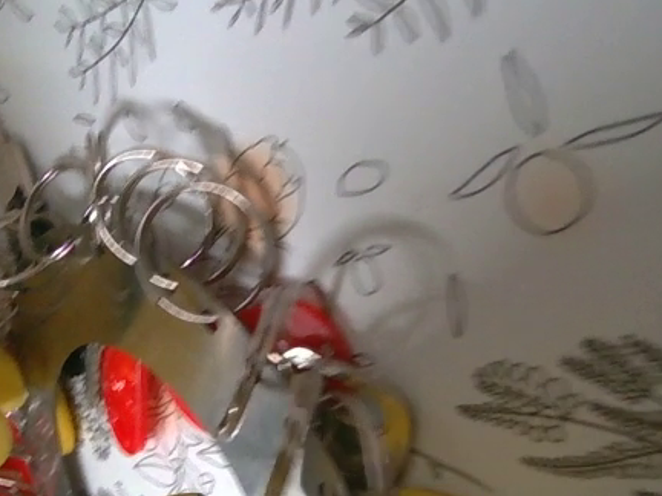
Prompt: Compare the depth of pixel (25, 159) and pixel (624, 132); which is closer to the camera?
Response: pixel (624, 132)

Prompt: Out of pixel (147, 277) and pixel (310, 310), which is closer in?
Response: pixel (310, 310)

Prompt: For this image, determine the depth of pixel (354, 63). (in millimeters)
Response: around 83 millimeters

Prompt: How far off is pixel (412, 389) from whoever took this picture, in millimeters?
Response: around 86 millimeters

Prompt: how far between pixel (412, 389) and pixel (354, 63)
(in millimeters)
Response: around 46 millimeters

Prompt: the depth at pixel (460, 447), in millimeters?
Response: around 83 millimeters

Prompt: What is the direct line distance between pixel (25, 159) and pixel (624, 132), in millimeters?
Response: around 139 millimeters

